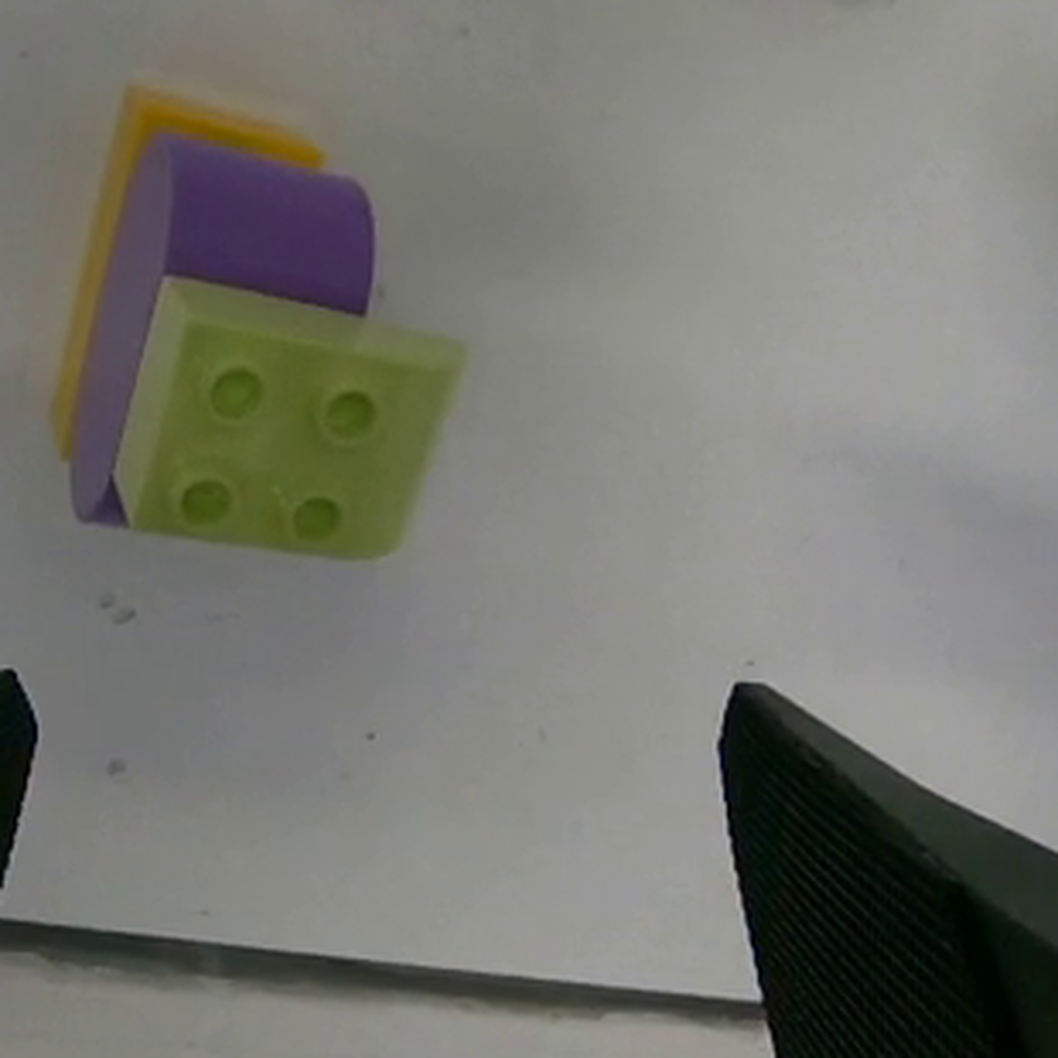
If you push the green brick @ <284, 418> toward the centre of the photo, on which side of it are you, right or left?
(1) left
(2) right
(1)
To tow the purple brick @ <216, 213> toward the nearer side edge of the picture, do you pull it left?
(1) no
(2) yes
(2)
A horizontal line sweeps up the photo from the bottom edge. Which of the green brick @ <284, 418> or the purple brick @ <216, 213> does it touch first?
(1) the purple brick
(2) the green brick
(2)
If the image is split into two equal columns numbered 0 and 1 from the right, which holds the purple brick @ <216, 213>, column 1 or column 0?
(1) column 1
(2) column 0
(1)
